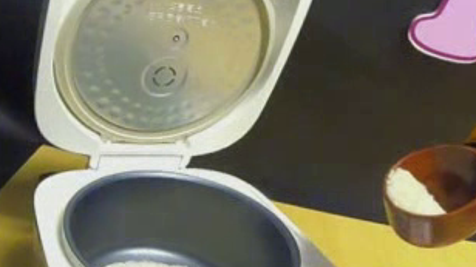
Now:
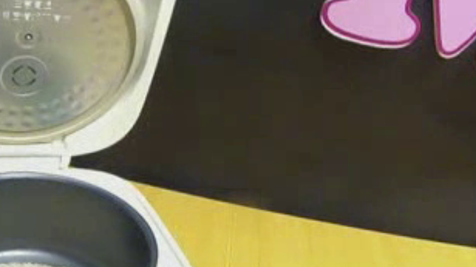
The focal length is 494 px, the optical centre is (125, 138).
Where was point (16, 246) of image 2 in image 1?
[138, 243]
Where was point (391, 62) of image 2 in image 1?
[463, 76]
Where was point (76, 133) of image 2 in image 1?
[198, 134]
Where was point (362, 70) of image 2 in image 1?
[438, 82]
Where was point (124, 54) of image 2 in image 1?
[254, 61]
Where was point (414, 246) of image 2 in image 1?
[463, 246]
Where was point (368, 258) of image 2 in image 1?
[427, 256]
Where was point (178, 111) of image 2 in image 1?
[269, 117]
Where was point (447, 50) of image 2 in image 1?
out of view
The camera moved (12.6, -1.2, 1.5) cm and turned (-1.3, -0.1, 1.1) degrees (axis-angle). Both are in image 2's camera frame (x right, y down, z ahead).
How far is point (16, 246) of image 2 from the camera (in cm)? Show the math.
Same point in image 1: (138, 243)
Lens distortion: too large to triangulate
Estimated depth ≈ 49.4 cm
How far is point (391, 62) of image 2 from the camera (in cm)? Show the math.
Same point in image 1: (463, 76)
Lens distortion: too large to triangulate
Estimated depth ≈ 51.3 cm
